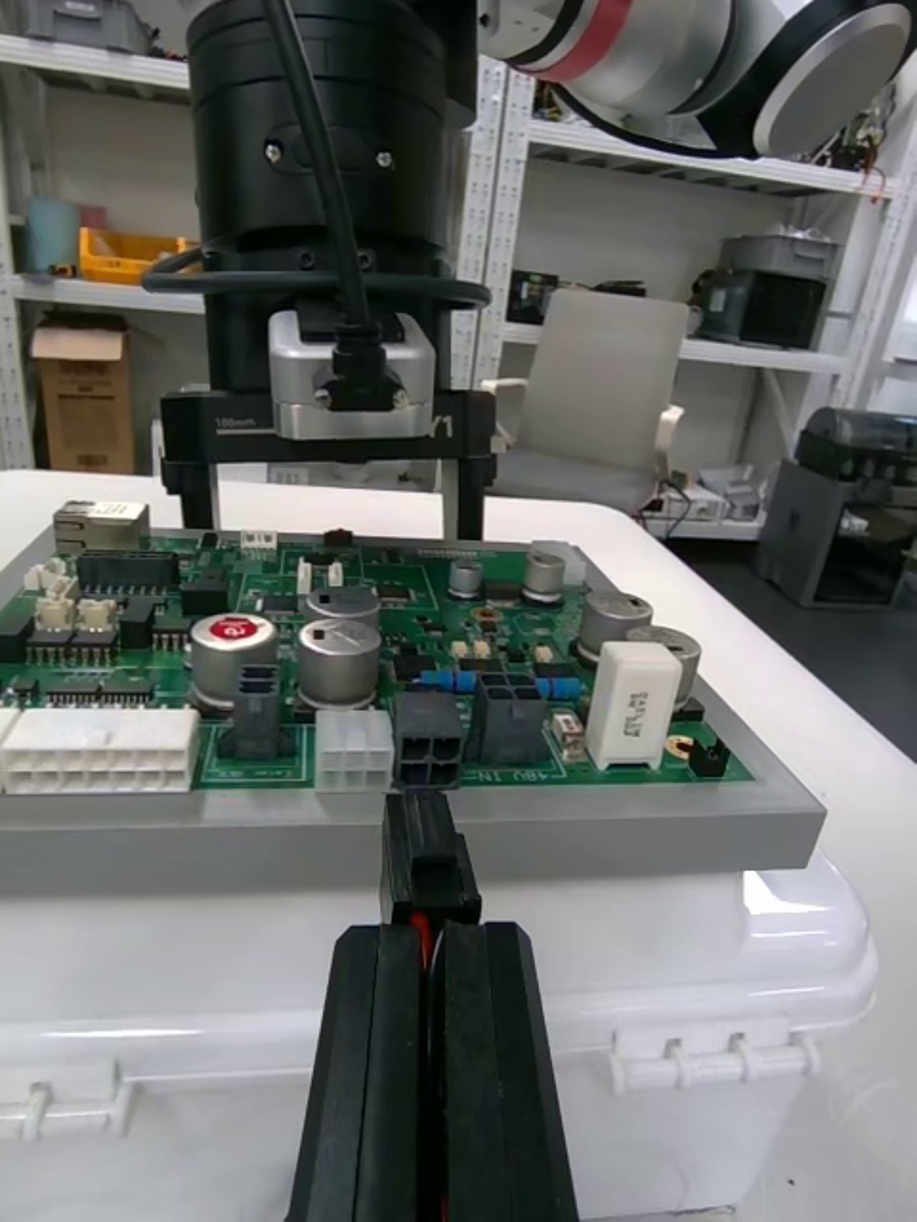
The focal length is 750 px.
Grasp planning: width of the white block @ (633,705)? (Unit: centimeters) Approximately 1.6 centimeters.
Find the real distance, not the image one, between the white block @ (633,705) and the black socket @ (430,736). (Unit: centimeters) That's roughly 4.0 centimeters.
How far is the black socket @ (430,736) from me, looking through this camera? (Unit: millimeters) Close to 133 millimeters.
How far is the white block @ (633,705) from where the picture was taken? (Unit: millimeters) About 144 millimeters from the camera.
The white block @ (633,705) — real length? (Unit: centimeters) Approximately 2.5 centimeters.
